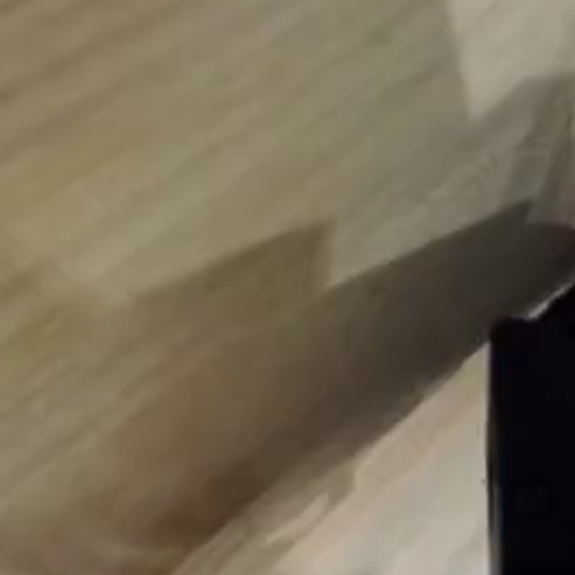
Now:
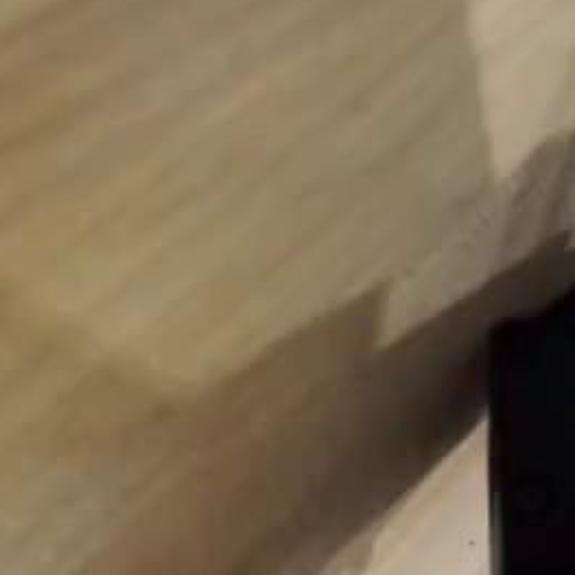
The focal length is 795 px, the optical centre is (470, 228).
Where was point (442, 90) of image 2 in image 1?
[454, 34]
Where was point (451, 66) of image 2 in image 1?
[462, 14]
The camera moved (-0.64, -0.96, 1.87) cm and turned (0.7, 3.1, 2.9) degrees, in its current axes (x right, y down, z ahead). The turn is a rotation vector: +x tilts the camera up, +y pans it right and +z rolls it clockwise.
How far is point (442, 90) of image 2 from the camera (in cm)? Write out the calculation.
Match in image 1: (454, 34)
Lens distortion: small
Corrected for the turn = (454, 34) rotated by (-0.7, -3.1, -2.9) degrees = (401, 46)
Shift in y = 46 - 90 = -44 px
Pixels from centre = 46 - 228 = -182 px
Depth = (focal length * move down - pixels from centre * move ahead) / shift = (795 * (-0.96) - (-182) * 1.87) / (-44) = (-763.2 - (-340.34)) / (-44) = -422.86 / (-44) = 9.6 cm
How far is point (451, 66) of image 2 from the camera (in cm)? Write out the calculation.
Match in image 1: (462, 14)
Lens distortion: small
Corrected for the turn = (462, 14) rotated by (-0.7, -3.1, -2.9) degrees = (408, 26)
Shift in x = 408 - 451 = -43 px
Pixels from centre = 408 - 470 = -62 px
Depth = (focal length * move right - pixels from centre * move ahead) / shift = (795 * (-0.64) - (-62) * 1.87) / (-43) = (-508.8 - (-115.94)) / (-43) = -392.86 / (-43) = 9.1 cm
